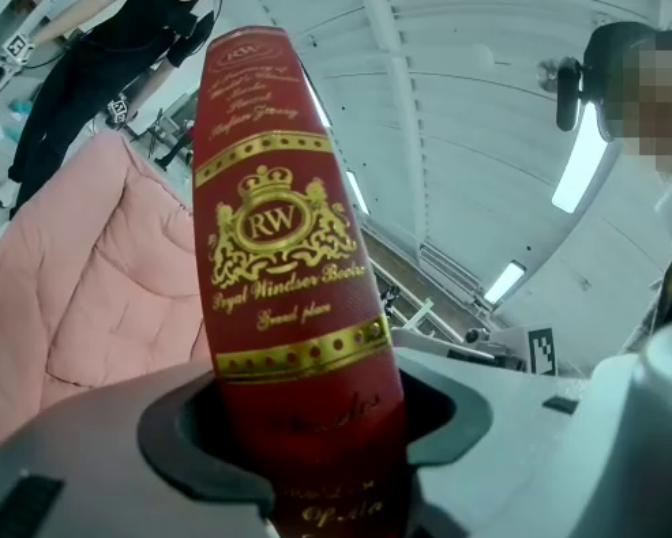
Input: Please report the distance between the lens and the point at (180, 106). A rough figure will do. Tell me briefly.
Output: It's 249 cm away.
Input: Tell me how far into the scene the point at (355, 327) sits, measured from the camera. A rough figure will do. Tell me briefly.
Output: I'd estimate 7 cm.
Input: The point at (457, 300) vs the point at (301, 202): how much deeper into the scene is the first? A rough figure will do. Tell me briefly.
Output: About 385 cm further away.
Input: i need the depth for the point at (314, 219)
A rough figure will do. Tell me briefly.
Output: Its depth is about 7 cm.
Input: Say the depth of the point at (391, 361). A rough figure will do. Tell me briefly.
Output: Estimated at 7 cm.
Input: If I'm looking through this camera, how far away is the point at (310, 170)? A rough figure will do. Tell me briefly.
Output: Its depth is about 7 cm.
